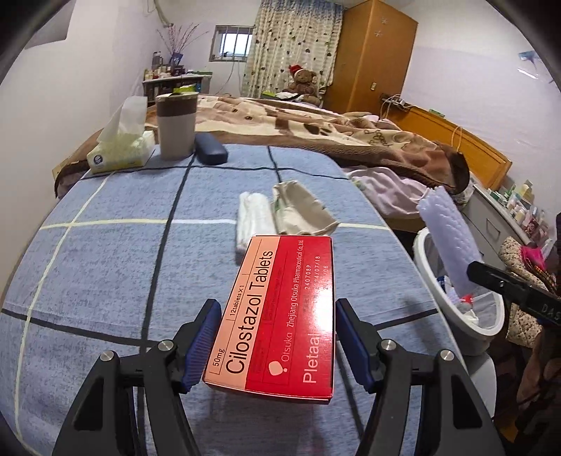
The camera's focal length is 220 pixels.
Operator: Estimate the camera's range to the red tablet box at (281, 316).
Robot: about 10.7 cm
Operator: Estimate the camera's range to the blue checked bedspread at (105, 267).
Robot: about 17.9 cm
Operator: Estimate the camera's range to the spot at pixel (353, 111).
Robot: about 175.0 cm
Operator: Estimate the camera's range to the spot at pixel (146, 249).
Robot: about 20.9 cm
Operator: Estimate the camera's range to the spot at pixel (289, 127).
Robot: about 87.6 cm
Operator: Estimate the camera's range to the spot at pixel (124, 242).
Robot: about 20.8 cm
